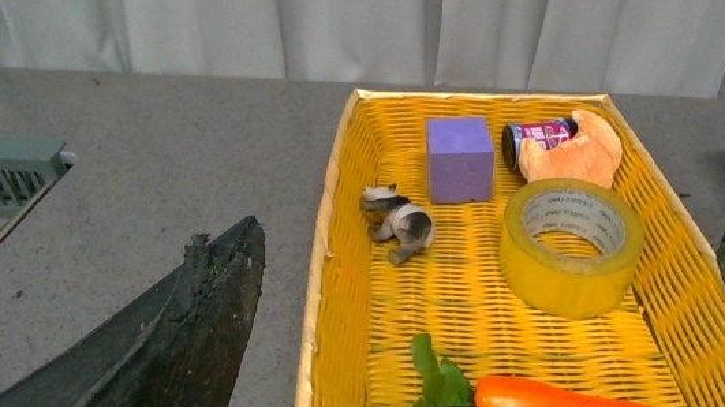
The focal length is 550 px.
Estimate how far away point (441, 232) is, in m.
0.49
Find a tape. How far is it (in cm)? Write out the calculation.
Location: (575, 287)
Opposite edges: (503, 228), (634, 267)
Span in the image = sqrt((634 - 503)**2 + (267 - 228)**2) = 137 px
Actual span ~ 10.0 cm
Distance = focal length * actual span / span in the image = 550 * 10.0 / 137 = 40.1 cm
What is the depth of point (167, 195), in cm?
52.7
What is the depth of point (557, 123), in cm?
55.9
